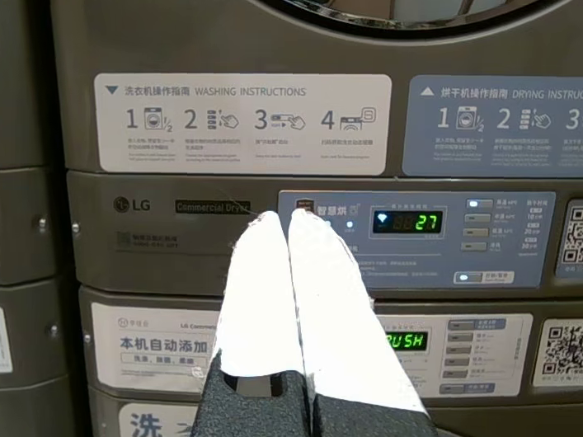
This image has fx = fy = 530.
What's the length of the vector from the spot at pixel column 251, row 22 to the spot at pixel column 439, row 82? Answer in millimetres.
183 millimetres
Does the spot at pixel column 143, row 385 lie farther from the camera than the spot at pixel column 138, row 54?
yep
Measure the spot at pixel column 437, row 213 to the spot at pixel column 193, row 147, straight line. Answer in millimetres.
251 millimetres
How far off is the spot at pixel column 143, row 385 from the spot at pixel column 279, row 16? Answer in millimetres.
417 millimetres
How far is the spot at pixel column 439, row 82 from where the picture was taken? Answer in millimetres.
519 millimetres
